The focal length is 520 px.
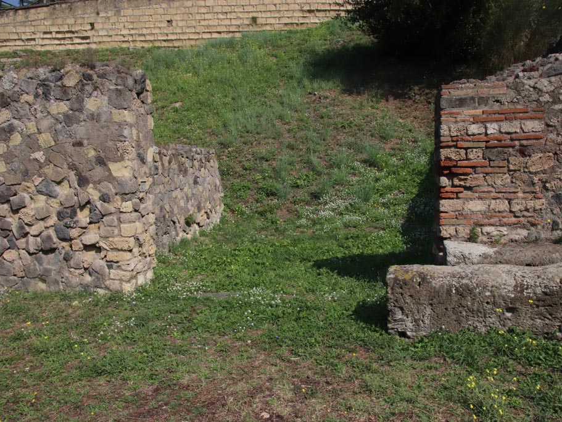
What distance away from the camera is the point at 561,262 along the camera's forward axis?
4.27 m

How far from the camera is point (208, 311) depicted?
496 centimetres

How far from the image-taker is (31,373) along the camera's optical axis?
157 inches

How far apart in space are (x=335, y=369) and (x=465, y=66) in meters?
12.5

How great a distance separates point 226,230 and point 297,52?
31.8 ft

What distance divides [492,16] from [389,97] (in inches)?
122

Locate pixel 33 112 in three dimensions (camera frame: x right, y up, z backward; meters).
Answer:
(-2.74, 1.09, -5.81)

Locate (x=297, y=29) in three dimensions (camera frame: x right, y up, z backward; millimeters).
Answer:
(583, 6559, -18948)

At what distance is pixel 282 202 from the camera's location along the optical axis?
964cm

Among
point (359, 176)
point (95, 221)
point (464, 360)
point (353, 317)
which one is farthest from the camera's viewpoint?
point (359, 176)

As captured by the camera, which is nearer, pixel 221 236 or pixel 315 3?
pixel 221 236

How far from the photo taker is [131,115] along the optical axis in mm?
5720

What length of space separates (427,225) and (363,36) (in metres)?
11.2

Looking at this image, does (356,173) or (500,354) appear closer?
(500,354)

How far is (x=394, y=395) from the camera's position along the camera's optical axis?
3.41 metres

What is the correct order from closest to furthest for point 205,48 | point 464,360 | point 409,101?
point 464,360
point 409,101
point 205,48

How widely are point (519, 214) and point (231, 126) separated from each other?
809cm

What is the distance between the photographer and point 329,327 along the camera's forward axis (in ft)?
14.7

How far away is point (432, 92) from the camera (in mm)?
13570

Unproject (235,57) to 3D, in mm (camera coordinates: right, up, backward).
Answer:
(-1423, 4857, -16531)

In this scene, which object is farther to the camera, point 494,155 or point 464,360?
point 494,155

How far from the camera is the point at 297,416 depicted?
3.26 meters

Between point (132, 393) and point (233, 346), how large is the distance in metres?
0.92
